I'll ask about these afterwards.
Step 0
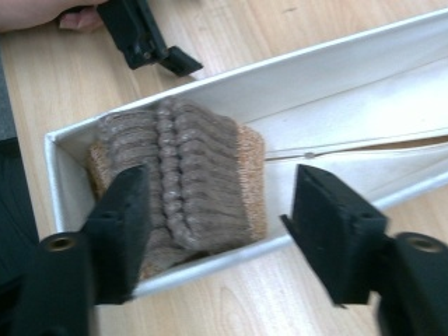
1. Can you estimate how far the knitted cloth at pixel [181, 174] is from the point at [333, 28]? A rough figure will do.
269 mm
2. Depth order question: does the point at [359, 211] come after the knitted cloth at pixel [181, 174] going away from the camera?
no
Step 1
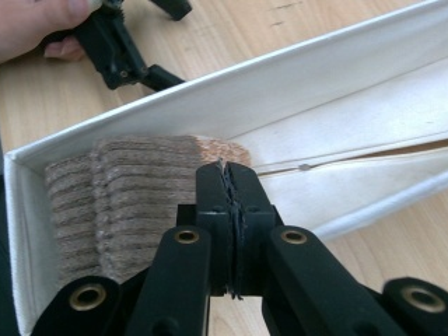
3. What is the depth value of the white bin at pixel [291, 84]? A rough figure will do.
227 mm
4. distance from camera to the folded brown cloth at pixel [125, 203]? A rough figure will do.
158 mm
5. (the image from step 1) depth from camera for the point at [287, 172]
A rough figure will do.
256 mm
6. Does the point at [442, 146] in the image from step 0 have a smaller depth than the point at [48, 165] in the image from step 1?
no
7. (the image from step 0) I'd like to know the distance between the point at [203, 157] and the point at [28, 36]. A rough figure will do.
243 mm
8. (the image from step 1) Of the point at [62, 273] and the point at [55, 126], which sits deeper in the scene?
the point at [55, 126]
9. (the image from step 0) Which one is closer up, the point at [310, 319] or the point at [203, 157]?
the point at [203, 157]
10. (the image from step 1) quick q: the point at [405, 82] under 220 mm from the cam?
no
